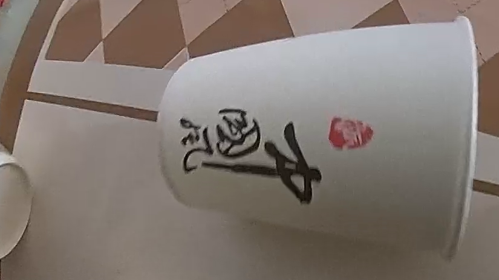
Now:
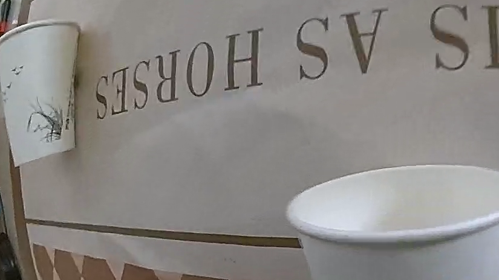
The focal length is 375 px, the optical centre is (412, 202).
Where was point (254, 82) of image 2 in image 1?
out of view
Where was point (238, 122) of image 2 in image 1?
out of view
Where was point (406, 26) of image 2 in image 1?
out of view
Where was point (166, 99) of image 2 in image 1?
out of view
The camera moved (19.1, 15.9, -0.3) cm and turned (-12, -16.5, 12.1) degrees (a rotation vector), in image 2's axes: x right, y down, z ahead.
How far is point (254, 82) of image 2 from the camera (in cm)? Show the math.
Same point in image 1: out of view, so can't triangulate
Estimated depth ≈ 15.7 cm
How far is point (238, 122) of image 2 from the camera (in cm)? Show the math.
Same point in image 1: out of view, so can't triangulate
Estimated depth ≈ 16.2 cm
